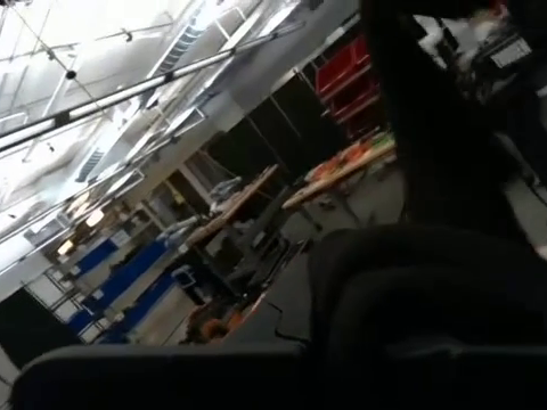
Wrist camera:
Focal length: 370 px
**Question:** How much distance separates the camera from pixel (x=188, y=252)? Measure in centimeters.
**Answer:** 396.6 centimeters.

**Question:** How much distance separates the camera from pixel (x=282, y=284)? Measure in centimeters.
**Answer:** 8.2 centimeters.

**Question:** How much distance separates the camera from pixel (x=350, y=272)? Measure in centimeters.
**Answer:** 8.7 centimeters.

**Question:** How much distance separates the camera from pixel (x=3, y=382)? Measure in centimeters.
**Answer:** 370.2 centimeters.

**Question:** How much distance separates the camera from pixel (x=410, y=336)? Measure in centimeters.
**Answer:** 5.9 centimeters.

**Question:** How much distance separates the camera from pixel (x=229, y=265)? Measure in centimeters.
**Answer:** 397.9 centimeters.

